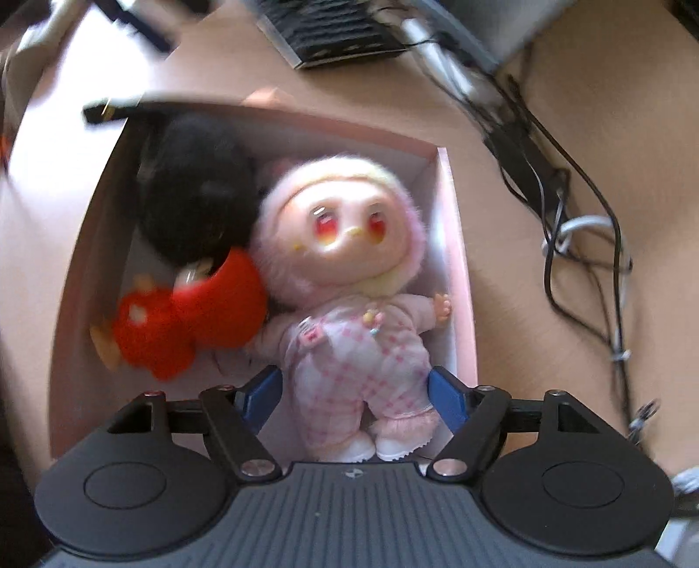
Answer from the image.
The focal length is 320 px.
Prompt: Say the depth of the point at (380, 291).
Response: 15.5 cm

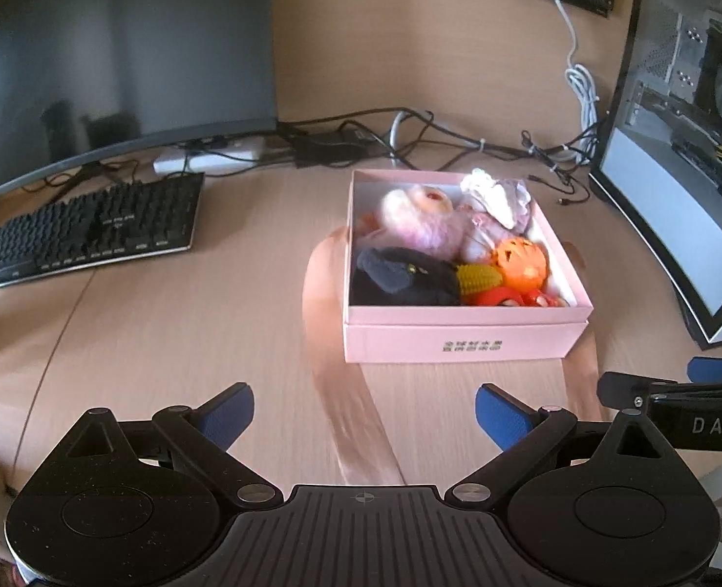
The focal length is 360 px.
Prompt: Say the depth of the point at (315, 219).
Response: 42.7 cm

